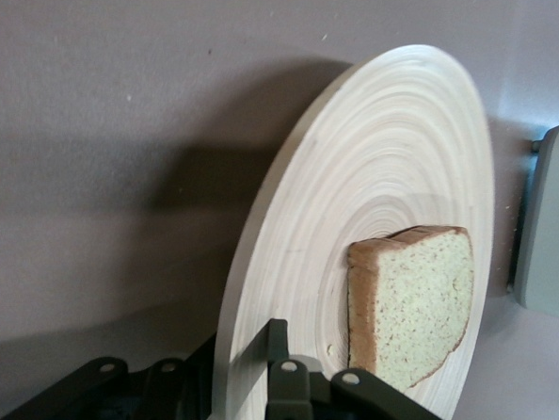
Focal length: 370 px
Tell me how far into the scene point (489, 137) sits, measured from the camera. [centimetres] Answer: 38.2 cm
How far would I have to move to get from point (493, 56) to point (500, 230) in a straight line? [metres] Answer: 0.204 m
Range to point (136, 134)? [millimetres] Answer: 147 mm
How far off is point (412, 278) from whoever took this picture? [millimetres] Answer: 238 mm
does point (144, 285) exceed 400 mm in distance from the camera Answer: no
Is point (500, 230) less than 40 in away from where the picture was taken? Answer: yes
